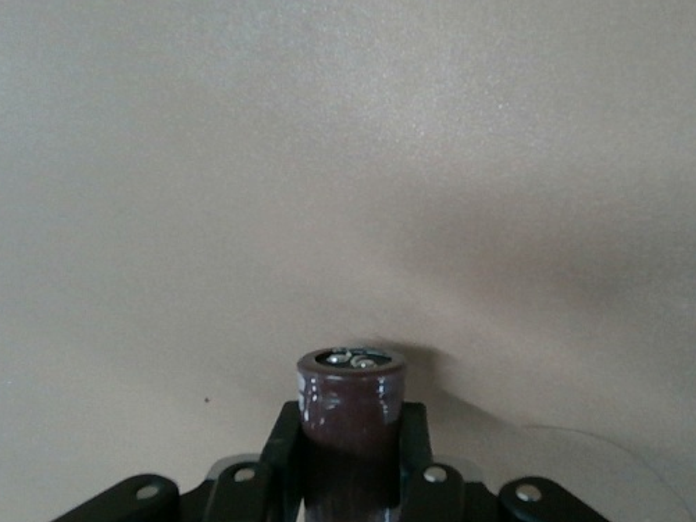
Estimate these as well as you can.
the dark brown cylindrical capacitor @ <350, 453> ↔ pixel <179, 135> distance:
12 cm
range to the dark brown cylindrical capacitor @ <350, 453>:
14 cm
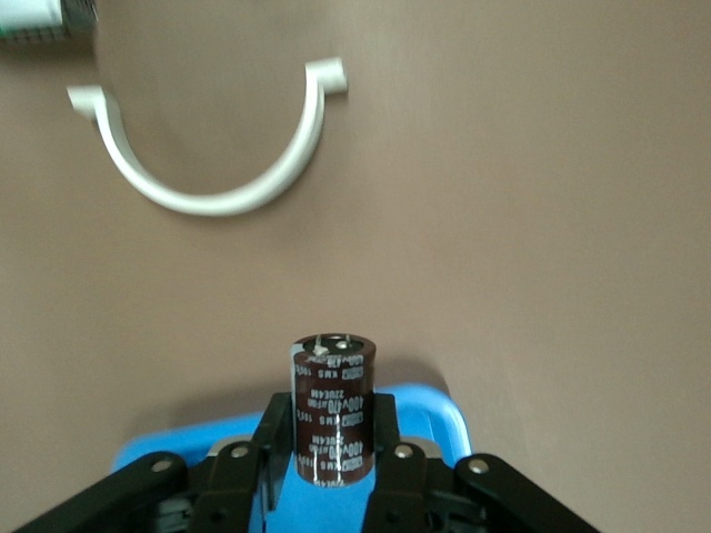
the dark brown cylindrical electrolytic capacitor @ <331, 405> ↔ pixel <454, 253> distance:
20 cm
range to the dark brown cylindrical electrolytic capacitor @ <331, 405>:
14 cm
